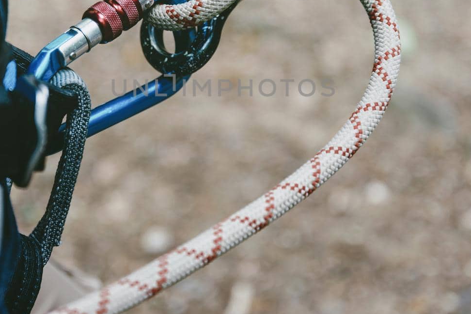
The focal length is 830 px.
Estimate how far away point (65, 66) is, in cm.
36.0
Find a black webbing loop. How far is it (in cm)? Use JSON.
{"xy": [54, 203], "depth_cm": 36.0}
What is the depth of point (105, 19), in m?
0.37
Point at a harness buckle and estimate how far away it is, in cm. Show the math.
Pixel: (39, 121)
Edge pixels: (26, 186), (35, 77)
Size in the image = √((35 − 26)² + (186 − 77)²) = 109 px
True size ≈ 4.1 cm
Depth = focal length × true size ÷ size in the image = 830 × 4.1 ÷ 109 = 31.2 cm
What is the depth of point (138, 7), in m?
0.38
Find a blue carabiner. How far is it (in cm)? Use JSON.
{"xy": [105, 32], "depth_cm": 37.2}
